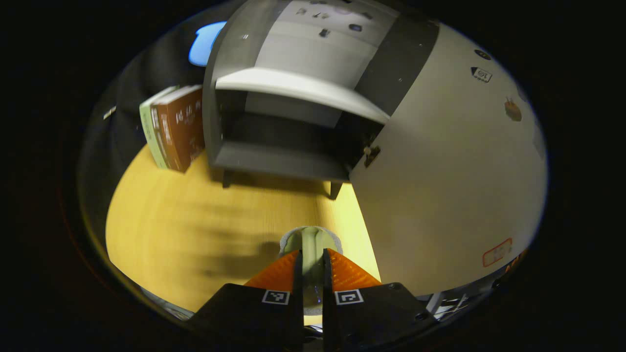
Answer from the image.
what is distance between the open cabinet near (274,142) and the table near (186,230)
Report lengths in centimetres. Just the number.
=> 34.4
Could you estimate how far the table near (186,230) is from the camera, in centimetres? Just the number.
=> 26.1
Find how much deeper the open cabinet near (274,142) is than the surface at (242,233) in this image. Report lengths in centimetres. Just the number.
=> 7.9
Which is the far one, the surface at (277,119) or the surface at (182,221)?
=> surface at (277,119)
